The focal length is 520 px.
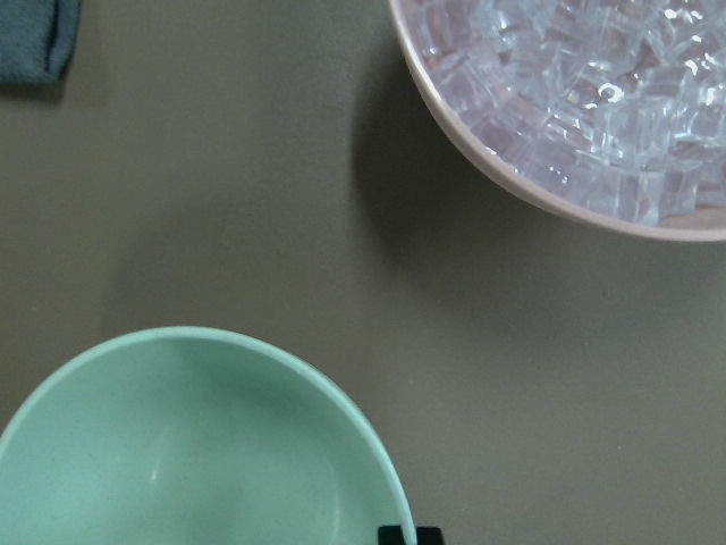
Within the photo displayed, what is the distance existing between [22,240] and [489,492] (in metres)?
0.264

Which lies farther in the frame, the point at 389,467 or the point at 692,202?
the point at 692,202

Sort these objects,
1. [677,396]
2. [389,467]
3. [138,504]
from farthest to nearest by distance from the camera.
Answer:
[677,396] → [138,504] → [389,467]

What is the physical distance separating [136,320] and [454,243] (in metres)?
0.162

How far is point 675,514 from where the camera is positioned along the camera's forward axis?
258 millimetres

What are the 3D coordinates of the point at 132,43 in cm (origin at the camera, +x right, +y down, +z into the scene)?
(-11.6, -11.3, 26.1)

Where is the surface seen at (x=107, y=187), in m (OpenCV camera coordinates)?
(-0.128, -0.041, 0.261)

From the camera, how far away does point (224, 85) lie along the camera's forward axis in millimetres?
261

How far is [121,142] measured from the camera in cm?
26.1

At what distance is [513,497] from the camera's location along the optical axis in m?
0.259

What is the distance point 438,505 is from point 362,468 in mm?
106

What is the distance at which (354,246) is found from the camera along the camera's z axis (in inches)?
10.22

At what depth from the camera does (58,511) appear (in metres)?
0.168

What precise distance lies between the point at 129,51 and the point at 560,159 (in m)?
0.213

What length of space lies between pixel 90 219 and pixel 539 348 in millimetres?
232

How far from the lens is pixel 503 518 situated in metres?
0.258

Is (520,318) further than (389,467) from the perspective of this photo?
Yes

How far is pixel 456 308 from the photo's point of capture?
0.851ft

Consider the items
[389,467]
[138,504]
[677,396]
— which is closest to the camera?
[389,467]

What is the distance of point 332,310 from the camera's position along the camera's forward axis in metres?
0.260

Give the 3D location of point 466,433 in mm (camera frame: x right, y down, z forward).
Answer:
(51, 80, 259)

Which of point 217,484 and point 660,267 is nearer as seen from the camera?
point 217,484

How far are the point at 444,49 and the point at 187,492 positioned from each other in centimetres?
19.1
